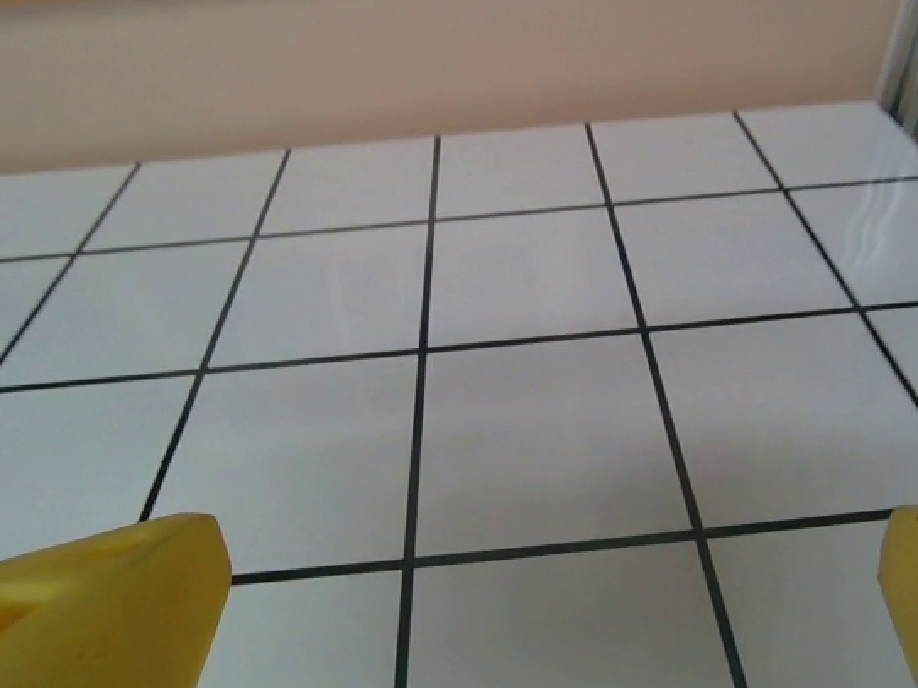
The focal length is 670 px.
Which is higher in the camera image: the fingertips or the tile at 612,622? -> the fingertips
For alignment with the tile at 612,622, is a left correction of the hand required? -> no
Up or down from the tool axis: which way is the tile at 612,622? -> down
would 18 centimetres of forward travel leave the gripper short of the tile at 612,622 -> no
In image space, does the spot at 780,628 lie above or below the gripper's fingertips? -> below
